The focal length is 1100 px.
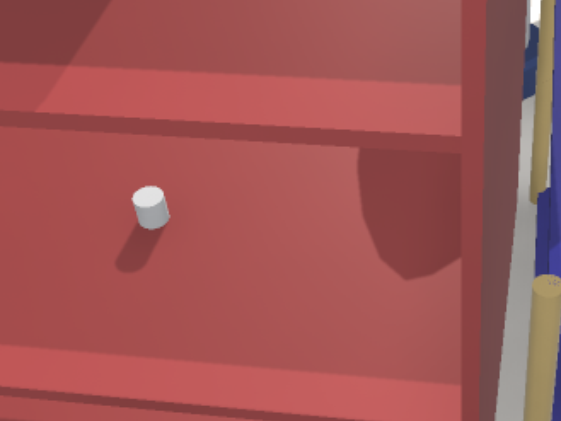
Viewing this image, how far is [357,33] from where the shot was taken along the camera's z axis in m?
0.38

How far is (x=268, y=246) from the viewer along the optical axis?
1.726 feet

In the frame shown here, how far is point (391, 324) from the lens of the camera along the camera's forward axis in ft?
1.58

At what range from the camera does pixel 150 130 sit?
0.36 meters
